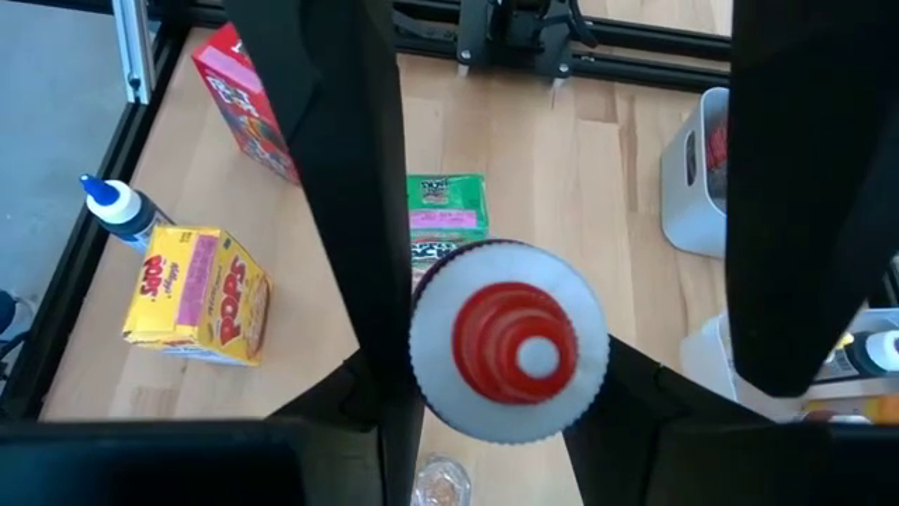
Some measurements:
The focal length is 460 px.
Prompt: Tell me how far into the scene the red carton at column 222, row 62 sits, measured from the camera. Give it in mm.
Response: about 324 millimetres

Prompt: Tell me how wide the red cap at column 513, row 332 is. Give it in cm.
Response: about 1.5 centimetres

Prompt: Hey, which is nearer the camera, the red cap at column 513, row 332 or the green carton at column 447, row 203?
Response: the red cap

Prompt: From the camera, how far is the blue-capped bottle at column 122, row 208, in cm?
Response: about 30.9 centimetres

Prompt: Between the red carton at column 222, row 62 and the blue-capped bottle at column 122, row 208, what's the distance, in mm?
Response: about 123 millimetres

